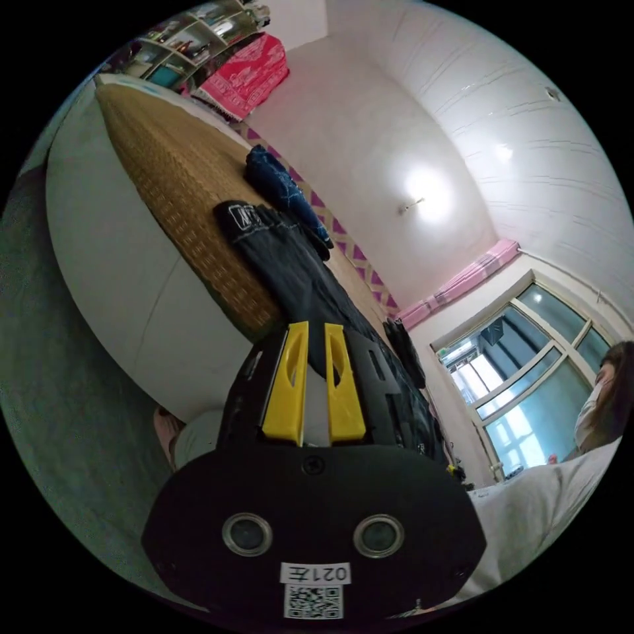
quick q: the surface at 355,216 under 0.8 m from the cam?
no
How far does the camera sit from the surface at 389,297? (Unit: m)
2.597 m
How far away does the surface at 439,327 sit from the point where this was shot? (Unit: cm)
210.4 cm
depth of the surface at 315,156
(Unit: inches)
64.6 in
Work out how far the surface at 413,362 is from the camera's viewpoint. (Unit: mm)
1007 mm
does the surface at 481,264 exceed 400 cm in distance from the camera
no
